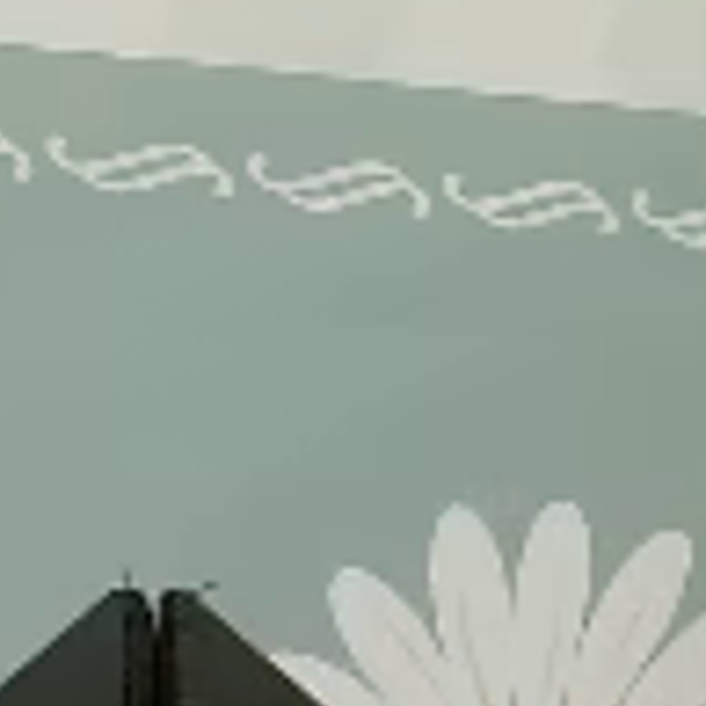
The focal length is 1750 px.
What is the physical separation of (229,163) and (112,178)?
0.02m

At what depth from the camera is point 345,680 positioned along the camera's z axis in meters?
0.31

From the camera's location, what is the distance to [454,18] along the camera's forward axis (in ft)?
1.00

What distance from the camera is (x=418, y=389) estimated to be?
0.31m

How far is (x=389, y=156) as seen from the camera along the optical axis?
30.6cm

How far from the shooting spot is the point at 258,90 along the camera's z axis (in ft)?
0.98

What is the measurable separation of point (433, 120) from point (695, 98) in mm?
47

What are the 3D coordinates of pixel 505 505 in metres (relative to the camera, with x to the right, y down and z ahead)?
(0.027, 0.027, 0.317)

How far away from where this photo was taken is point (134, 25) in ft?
0.97

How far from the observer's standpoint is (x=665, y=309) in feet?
1.05

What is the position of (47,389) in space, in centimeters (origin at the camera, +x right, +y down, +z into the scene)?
(-5.3, 0.6, 29.9)

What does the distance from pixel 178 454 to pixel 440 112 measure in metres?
0.07

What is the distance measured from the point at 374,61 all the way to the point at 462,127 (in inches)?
0.75

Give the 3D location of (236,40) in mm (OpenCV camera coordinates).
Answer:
(-20, -53, 298)

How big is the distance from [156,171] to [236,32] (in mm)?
27

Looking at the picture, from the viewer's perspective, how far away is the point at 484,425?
0.31m

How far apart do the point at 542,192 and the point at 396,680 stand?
91 millimetres

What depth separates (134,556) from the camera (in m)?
0.30
